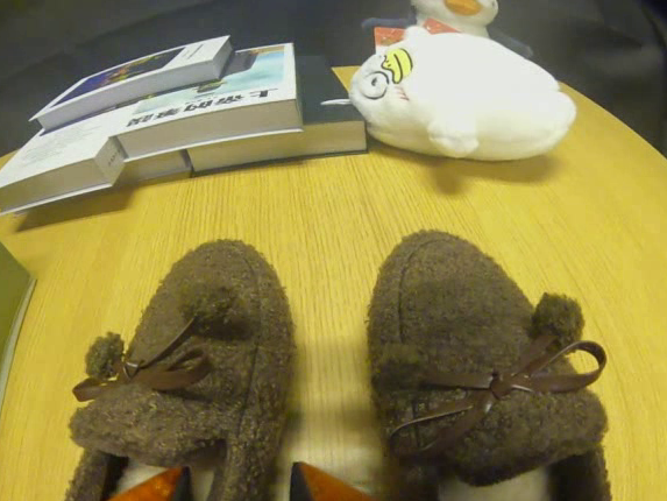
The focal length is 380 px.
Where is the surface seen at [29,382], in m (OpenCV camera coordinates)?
(-0.211, 0.099, 0.190)

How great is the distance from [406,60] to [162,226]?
0.264 meters

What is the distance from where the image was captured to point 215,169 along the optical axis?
33.3cm

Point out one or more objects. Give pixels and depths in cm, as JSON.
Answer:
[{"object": "white plush toy", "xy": [465, 104], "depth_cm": 26.3}, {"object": "wooden table", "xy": [325, 203], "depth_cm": 29.0}]

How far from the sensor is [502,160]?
317 millimetres

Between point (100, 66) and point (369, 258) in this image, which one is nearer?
point (369, 258)

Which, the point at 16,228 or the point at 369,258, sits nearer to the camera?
the point at 369,258

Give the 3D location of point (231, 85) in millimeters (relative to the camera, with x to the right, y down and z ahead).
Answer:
(-85, -187, 330)

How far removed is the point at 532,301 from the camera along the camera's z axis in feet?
0.708

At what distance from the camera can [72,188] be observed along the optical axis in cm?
27.7

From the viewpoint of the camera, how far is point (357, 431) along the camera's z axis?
16.9cm

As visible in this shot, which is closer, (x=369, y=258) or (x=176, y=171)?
(x=369, y=258)

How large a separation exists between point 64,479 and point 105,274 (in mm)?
179

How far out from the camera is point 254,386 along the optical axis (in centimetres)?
13.2

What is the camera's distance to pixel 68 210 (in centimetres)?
32.5

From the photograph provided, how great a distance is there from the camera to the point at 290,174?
0.319 metres

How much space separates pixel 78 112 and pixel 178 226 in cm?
23.2

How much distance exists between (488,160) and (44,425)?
0.417m
